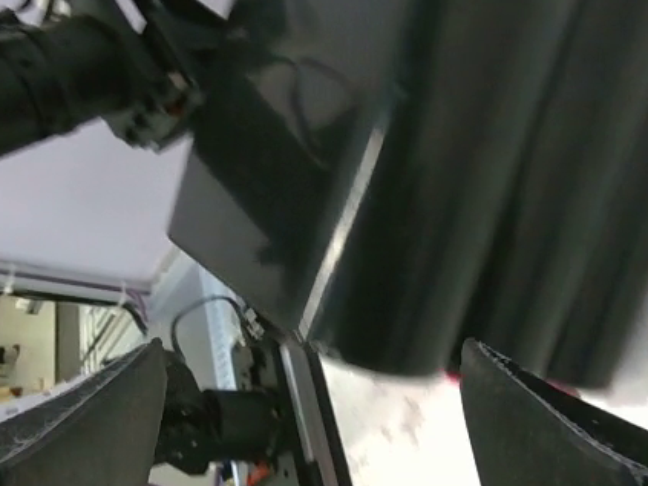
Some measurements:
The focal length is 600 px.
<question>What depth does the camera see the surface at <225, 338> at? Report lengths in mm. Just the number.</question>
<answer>633</answer>
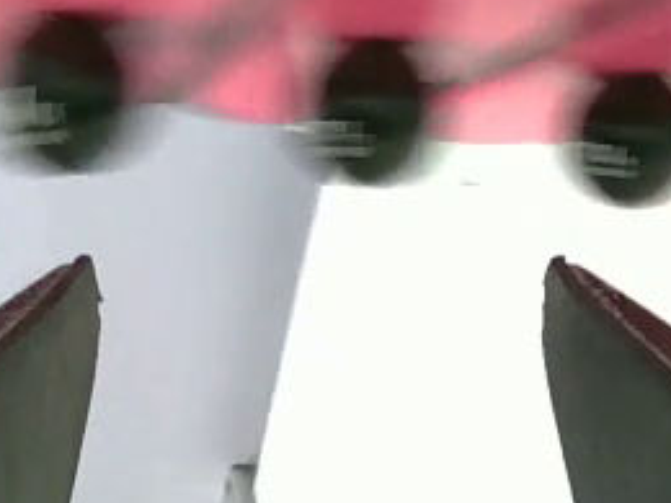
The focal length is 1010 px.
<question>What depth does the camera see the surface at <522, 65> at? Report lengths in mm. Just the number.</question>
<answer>197</answer>
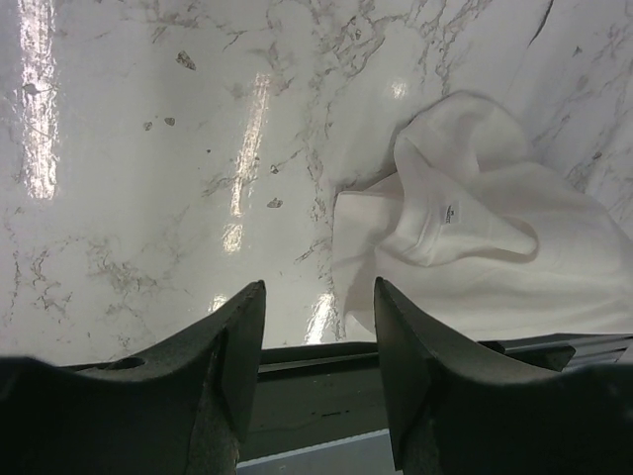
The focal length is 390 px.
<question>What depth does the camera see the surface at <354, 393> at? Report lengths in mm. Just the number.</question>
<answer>425</answer>
